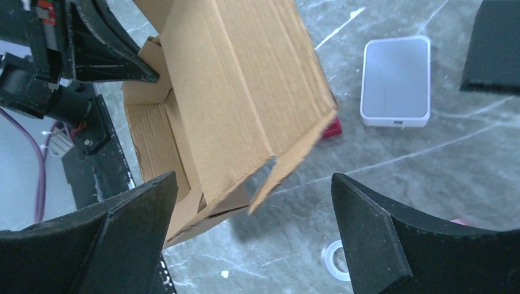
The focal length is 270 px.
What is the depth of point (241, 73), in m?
0.166
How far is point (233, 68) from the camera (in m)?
0.172
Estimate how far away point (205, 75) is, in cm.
19.4
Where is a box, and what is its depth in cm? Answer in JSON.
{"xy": [232, 116], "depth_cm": 17.2}
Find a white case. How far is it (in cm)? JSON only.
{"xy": [396, 104], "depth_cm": 28.9}
